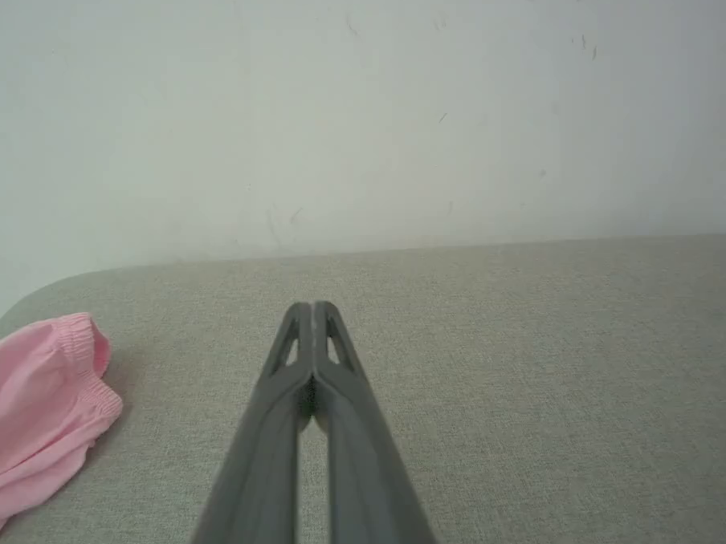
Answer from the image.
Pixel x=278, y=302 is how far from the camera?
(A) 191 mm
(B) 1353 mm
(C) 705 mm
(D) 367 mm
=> (D)
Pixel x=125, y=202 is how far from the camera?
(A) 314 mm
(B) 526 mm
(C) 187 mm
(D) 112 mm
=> (B)
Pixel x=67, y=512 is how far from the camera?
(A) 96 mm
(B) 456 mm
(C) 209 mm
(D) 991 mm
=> (C)
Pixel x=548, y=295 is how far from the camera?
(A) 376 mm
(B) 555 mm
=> (A)
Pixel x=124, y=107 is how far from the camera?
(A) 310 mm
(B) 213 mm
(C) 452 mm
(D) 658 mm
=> (C)
